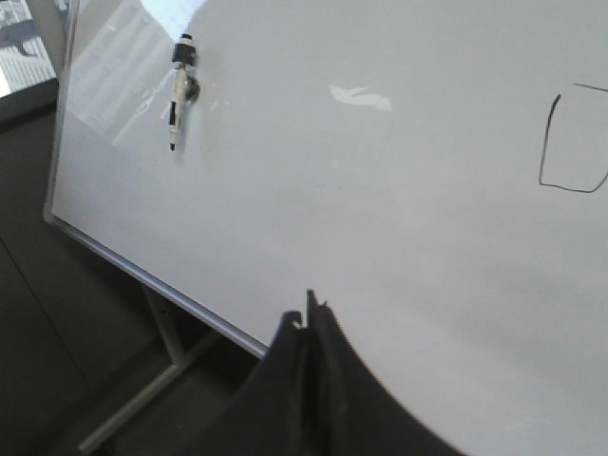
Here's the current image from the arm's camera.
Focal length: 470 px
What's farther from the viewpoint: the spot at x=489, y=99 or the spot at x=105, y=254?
the spot at x=105, y=254
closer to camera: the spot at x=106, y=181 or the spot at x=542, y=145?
the spot at x=542, y=145
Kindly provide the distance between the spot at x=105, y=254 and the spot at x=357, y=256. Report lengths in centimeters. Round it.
43 cm
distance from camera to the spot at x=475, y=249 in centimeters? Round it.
39 cm
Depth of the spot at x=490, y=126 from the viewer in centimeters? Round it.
37 cm
